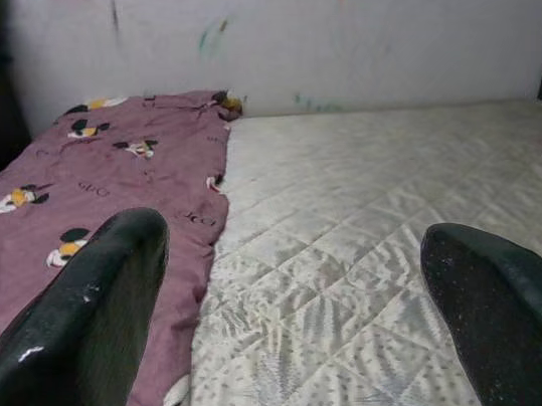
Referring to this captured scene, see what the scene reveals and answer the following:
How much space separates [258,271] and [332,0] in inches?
38.10

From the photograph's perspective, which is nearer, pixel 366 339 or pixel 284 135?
pixel 366 339

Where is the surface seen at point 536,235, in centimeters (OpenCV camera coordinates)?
(48.9, 6.0, 74.6)

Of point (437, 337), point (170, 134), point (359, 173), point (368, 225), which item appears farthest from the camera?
point (170, 134)

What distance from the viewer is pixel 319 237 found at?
77.0 centimetres

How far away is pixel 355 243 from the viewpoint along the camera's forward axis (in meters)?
0.75

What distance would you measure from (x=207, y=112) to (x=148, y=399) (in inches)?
39.56

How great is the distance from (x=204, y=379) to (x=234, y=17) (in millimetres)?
1114

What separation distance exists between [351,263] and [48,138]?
0.98 m

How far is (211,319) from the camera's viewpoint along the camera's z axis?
0.61 meters

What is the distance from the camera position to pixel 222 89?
4.537 feet

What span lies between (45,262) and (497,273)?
787mm

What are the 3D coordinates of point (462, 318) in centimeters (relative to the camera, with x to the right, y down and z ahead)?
(4.0, 2.4, 8.4)

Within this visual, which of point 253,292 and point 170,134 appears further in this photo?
point 170,134

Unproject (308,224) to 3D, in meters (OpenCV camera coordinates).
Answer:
(0.074, 0.043, 0.813)

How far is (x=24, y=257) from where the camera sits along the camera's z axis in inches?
29.04

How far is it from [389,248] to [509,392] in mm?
685

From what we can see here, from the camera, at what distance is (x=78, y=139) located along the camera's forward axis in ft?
3.87

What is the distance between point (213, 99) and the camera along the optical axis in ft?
4.42

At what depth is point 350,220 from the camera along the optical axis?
0.82 meters

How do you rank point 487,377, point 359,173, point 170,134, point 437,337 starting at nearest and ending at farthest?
point 487,377, point 437,337, point 359,173, point 170,134

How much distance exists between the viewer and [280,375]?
0.52 m
